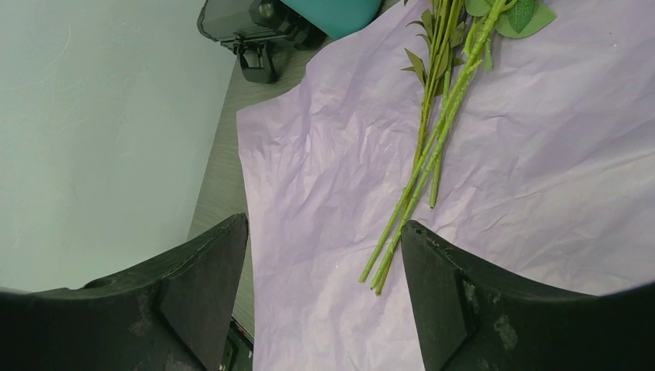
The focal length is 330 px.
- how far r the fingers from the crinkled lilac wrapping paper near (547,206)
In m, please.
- Roughly 0.168m
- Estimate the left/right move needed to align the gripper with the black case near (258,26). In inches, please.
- 4.1in to the left
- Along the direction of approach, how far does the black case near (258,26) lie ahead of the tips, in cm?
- Roughly 41.3cm
